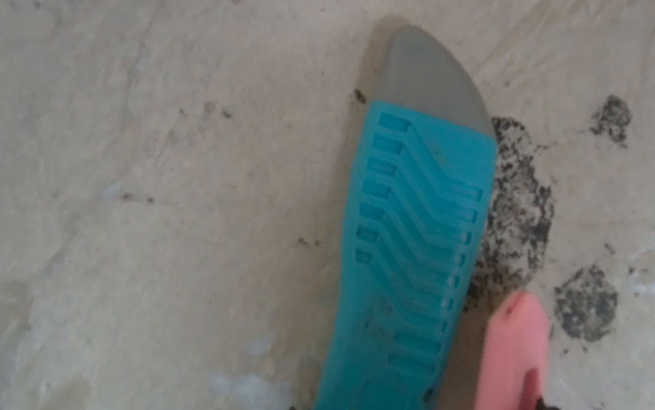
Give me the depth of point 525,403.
roughly 3.3 inches
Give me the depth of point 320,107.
roughly 4.2 inches
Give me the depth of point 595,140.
roughly 3.8 inches
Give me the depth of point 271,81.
roughly 4.3 inches
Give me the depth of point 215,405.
roughly 4.3 inches
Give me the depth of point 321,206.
roughly 4.2 inches
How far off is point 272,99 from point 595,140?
roughly 3.5 inches
